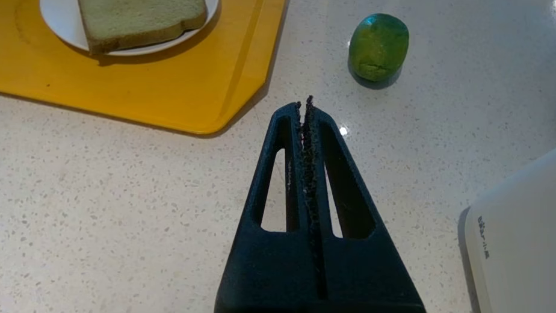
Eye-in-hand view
farthest of the point at (207, 245) and the point at (389, 71): The point at (389, 71).
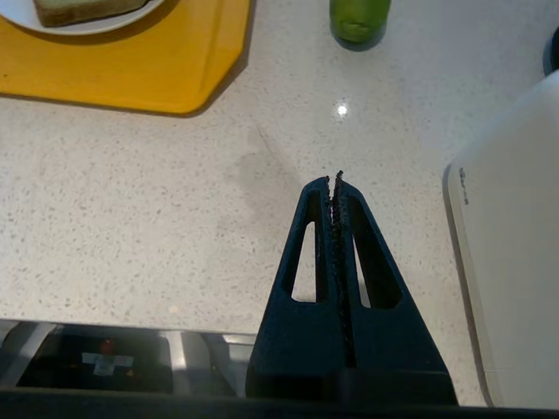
farthest of the point at (26, 67) and the white toaster located at (555, 233): The point at (26, 67).
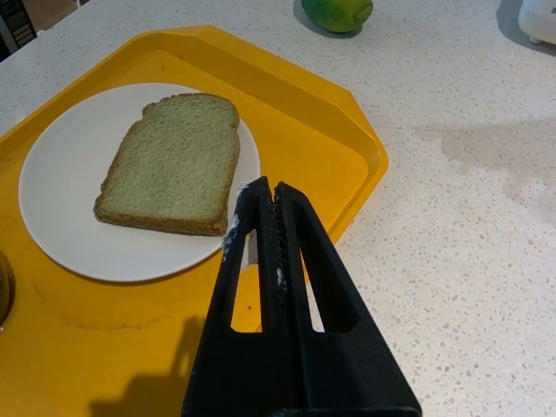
farthest of the point at (436, 94) and the white plate located at (65, 188): The point at (436, 94).
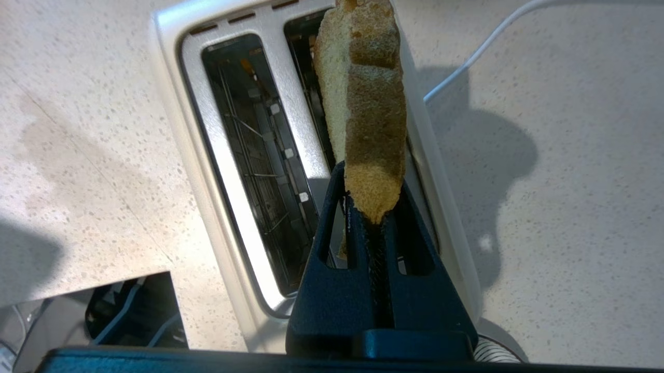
farthest of the point at (170, 318) and the point at (201, 184): The point at (170, 318).
